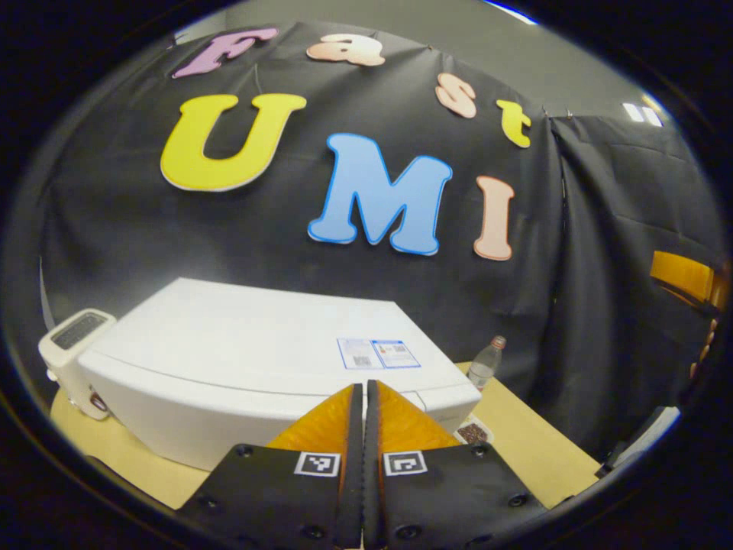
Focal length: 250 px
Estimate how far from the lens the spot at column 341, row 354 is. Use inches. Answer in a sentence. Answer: The camera is separated from the spot at column 341, row 354 by 10.2 in.
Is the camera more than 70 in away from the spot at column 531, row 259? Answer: no
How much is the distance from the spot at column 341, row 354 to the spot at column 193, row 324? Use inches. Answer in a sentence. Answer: Measured point to point, the spot at column 341, row 354 and the spot at column 193, row 324 are 7.4 in apart.
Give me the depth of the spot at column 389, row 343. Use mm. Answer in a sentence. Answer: Along the camera's viewing axis, the spot at column 389, row 343 is 305 mm out.
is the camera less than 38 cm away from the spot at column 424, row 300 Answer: no
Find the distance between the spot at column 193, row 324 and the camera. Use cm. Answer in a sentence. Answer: The camera is separated from the spot at column 193, row 324 by 23.9 cm.
